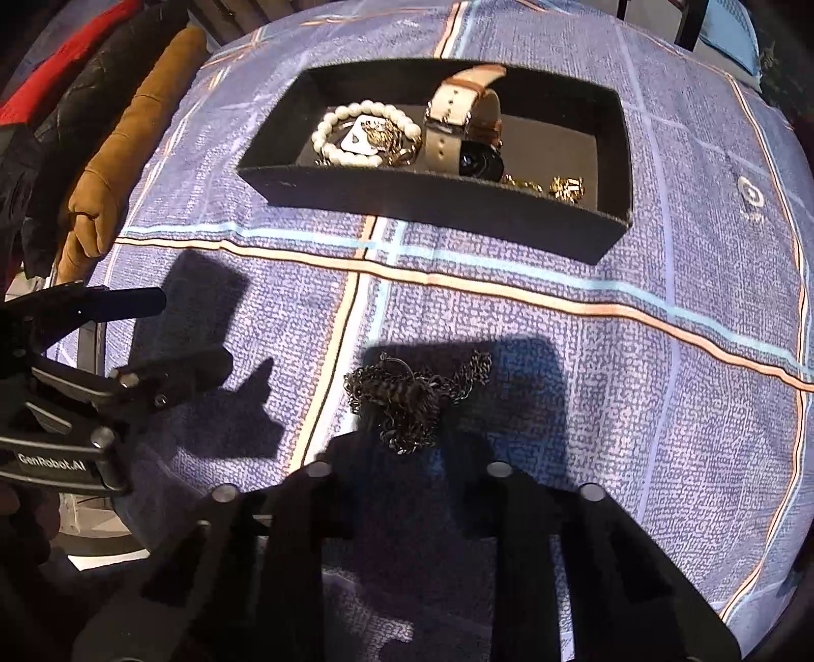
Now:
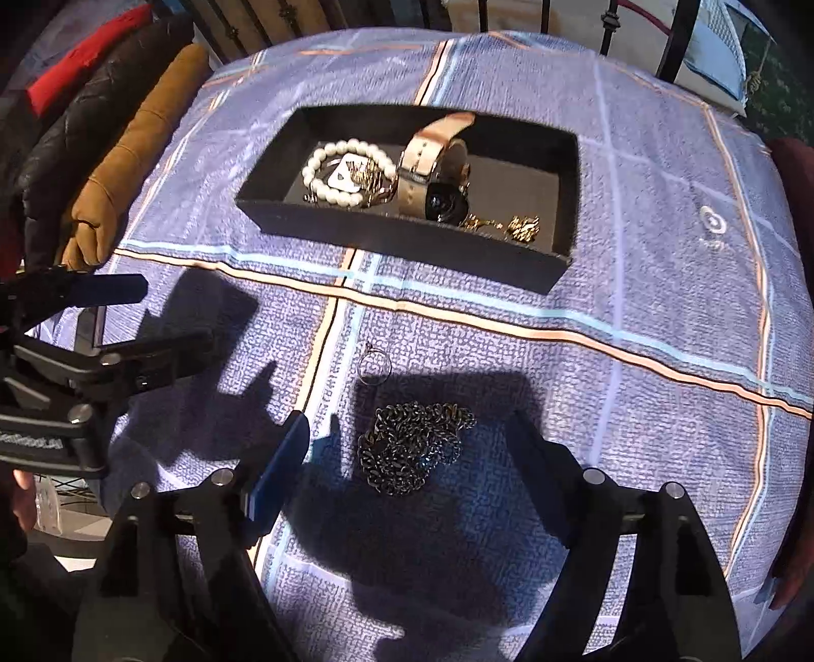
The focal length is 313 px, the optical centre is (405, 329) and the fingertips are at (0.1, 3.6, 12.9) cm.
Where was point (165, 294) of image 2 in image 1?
[167, 279]
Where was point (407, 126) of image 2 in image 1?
[425, 86]
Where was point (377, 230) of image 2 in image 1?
[403, 191]
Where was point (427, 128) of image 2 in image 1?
[455, 77]
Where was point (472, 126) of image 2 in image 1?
[505, 77]
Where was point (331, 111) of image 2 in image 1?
[341, 71]
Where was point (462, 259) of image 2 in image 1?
[502, 224]
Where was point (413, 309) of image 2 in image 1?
[448, 283]
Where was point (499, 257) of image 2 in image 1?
[547, 221]
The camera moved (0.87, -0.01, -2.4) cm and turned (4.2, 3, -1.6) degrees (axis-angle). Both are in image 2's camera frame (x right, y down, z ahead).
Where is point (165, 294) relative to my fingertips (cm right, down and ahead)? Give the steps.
Same point in image 1: (167, 279)
Lens distortion: too large to triangulate
Estimated depth ≈ 20.4 cm
Right of the camera ≈ -20.0 cm
Down from the camera ≈ -3.0 cm
Offset = (right, down, depth) - fingertips = (-20.0, -3.0, 20.4) - (0.1, 3.6, 12.9) = (-20.1, -6.6, 7.5) cm
Between the fingers? no
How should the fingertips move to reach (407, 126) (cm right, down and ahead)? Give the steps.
Same point in image 1: (425, 86)
Lens distortion: too large to triangulate
Estimated depth ≈ 18.4 cm
Right of the camera ≈ 0.1 cm
Down from the camera ≈ -14.1 cm
Offset = (right, down, depth) - fingertips = (0.1, -14.1, 18.4) - (0.1, 3.6, 12.9) = (0.0, -17.7, 5.5) cm
Between the fingers? no
